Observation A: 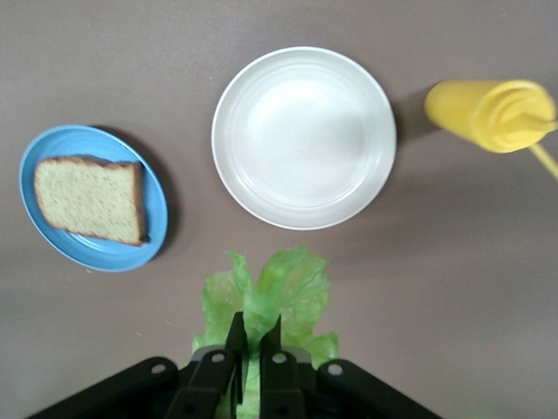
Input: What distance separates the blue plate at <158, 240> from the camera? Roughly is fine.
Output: 44 centimetres
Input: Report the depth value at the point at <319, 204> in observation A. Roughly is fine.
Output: 41 centimetres
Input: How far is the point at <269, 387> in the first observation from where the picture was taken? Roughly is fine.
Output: 10 centimetres
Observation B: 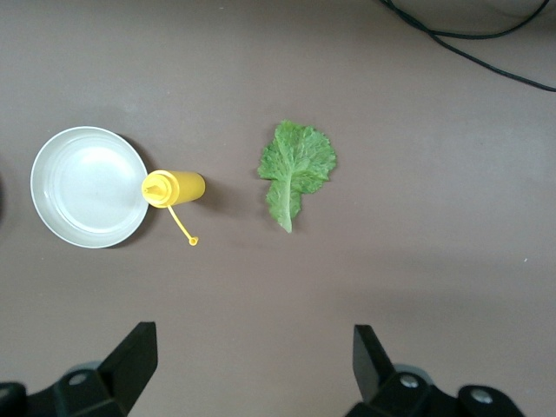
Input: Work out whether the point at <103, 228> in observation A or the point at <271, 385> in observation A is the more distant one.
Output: the point at <103, 228> in observation A
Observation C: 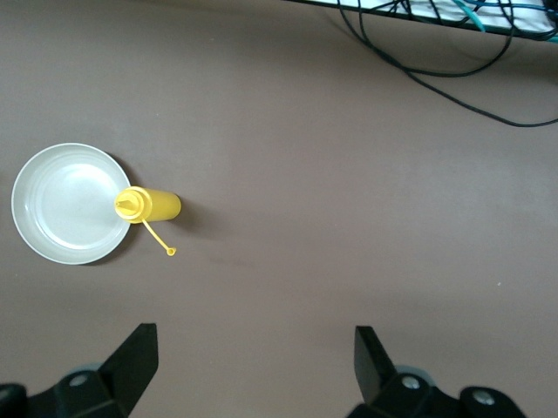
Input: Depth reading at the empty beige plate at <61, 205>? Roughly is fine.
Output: 56 centimetres
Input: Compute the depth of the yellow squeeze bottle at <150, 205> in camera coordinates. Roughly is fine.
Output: 43 centimetres
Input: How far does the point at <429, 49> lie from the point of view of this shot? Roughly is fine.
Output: 57 centimetres
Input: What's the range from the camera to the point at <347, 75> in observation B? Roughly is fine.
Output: 53 centimetres
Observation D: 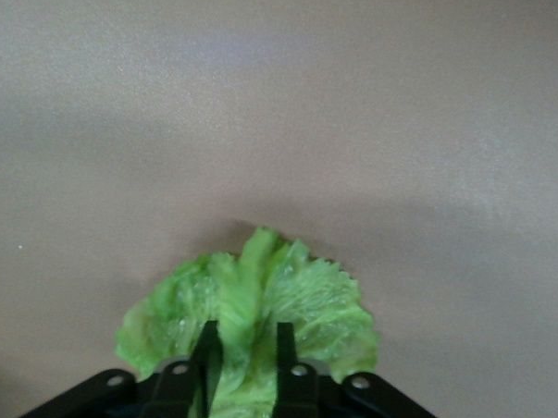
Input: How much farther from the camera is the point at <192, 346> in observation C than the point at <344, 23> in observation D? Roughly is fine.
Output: 42 centimetres
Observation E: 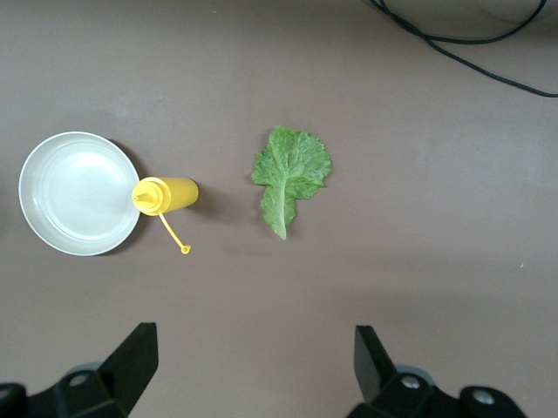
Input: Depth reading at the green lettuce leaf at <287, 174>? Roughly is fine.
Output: 53 centimetres
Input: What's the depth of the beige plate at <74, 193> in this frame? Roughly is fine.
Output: 55 centimetres
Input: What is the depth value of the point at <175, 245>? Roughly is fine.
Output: 56 centimetres
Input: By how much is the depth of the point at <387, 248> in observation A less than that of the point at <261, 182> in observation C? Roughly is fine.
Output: 14 centimetres
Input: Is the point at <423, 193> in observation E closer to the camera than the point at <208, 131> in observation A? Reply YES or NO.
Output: NO
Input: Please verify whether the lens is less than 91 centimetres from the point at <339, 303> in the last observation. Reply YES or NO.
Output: YES
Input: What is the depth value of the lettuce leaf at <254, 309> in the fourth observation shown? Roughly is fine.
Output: 15 centimetres
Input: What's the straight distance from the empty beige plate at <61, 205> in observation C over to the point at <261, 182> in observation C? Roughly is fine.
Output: 34 centimetres
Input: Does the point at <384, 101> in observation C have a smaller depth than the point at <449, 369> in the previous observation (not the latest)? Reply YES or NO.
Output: NO
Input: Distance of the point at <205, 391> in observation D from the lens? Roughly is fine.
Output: 13 centimetres
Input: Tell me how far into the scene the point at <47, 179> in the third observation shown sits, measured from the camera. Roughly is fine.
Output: 56 centimetres
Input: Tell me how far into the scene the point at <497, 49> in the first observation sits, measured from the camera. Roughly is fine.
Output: 33 centimetres
